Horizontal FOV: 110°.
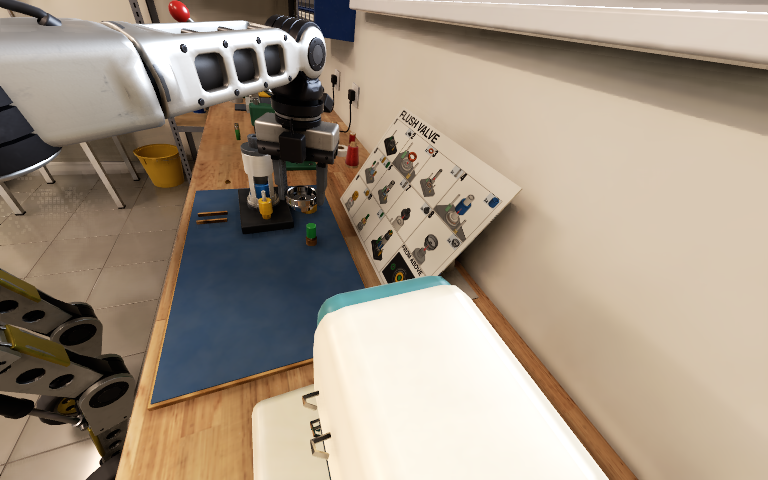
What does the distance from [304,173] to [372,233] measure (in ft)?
1.332

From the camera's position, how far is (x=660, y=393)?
0.332 metres

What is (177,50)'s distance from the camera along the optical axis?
0.670ft

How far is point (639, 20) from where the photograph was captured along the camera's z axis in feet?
0.859

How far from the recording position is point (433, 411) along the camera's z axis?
11.3 centimetres

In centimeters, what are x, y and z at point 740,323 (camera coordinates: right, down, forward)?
(35.1, 8.2, 26.7)

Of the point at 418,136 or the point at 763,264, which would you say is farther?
the point at 418,136

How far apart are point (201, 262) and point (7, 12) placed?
2.483 meters

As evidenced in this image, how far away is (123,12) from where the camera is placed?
5.616ft

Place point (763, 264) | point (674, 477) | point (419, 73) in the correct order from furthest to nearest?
point (419, 73) → point (674, 477) → point (763, 264)

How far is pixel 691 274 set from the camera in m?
0.294

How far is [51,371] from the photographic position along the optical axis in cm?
55.9

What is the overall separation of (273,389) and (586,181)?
0.527 metres

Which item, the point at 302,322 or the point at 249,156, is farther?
the point at 249,156

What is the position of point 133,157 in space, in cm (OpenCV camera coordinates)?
(-203.7, -67.1, 220.0)

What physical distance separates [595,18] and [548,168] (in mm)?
186

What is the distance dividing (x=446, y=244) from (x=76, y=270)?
2.036m

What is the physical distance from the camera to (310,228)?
0.575 meters

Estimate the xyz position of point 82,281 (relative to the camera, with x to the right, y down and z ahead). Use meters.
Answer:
(-1.578, 0.217, 1.417)

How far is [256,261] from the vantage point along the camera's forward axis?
21.46 inches

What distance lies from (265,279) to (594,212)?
546mm

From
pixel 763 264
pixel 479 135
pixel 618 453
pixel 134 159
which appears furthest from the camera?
pixel 134 159
